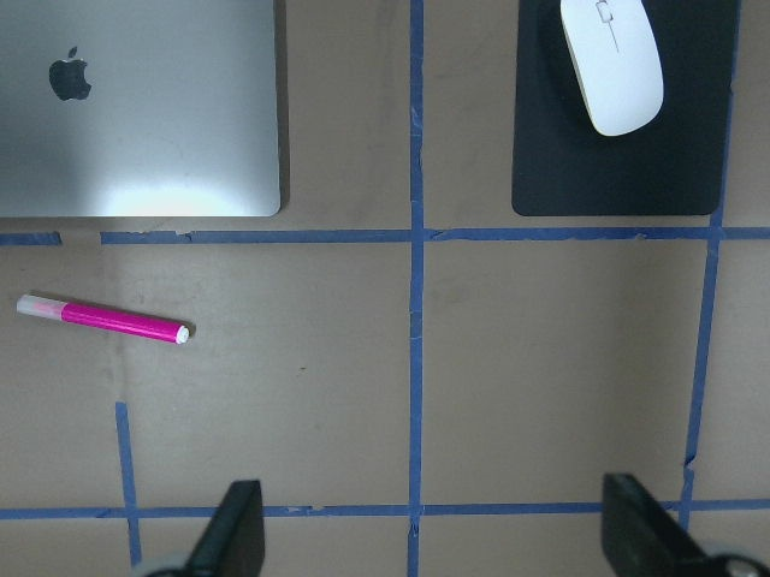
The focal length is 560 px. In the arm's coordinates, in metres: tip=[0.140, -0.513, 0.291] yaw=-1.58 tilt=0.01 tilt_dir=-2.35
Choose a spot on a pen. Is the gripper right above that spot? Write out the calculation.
Pen: at (104, 320)
Where the gripper would land: (399, 315)
Error right in the image ~ -0.234 m
Error up in the image ~ 0.004 m
Image right, in the arm's axes = (cos(yaw), sin(yaw)) = (cos(-1.58), sin(-1.58)) = (-0.009, -1.000)
Image up, in the arm's axes = (-sin(yaw), cos(yaw)) = (1.000, -0.009)
Move = error right * image right + error up * image up = -0.234 * (-0.009, -1.000) + 0.004 * (1.000, -0.009) = (0.006, 0.234) m
Target = tip + move = (0.140, -0.513) + (0.006, 0.234) = (0.146, -0.279) m
Length of the move = sqrt(0.006**2 + 0.234**2) = 0.234 m
Lined up (within 0.02 m)? 0.234 >= 0.02, so no
